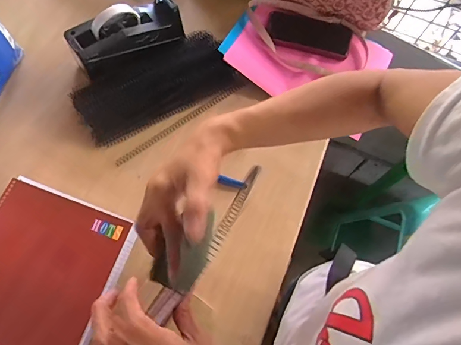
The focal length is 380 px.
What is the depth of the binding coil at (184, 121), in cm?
64.2
